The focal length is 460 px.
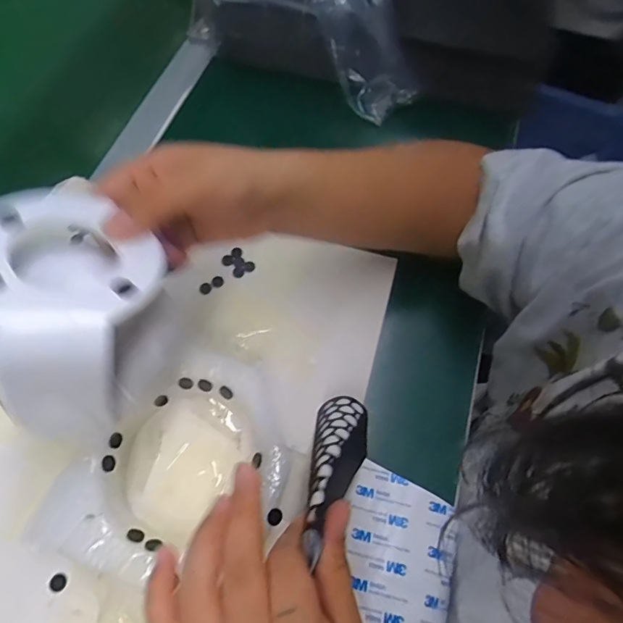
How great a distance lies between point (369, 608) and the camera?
0.897 feet

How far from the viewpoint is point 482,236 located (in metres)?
0.318

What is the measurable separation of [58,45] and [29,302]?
1.293m

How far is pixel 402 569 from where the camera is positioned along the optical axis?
28.7 centimetres

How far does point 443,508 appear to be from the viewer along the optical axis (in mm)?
312

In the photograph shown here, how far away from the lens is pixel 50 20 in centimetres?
113.4

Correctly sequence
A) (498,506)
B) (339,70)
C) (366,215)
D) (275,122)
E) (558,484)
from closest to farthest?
(558,484), (498,506), (366,215), (339,70), (275,122)

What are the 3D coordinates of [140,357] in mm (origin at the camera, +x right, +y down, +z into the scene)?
(-92, 25, 244)

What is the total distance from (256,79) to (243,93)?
25 mm

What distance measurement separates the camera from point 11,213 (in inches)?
8.70

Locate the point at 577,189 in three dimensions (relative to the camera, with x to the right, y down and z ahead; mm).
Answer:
(161, -74, 275)

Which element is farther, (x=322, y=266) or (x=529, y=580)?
(x=322, y=266)

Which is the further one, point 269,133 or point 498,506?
point 269,133

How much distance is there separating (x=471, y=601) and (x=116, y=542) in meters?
0.221

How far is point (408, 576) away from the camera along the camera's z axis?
0.938 feet

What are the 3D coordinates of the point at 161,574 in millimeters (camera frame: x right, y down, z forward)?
(-67, 117, 201)

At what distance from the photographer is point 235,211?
0.858 ft

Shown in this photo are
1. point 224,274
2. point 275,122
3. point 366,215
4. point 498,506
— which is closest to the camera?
point 498,506

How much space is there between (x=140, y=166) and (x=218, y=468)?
0.206 metres

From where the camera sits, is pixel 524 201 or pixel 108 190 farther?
pixel 524 201

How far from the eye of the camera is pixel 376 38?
44.2cm

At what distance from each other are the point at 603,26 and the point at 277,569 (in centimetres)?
98.6

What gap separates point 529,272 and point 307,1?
1.176 ft
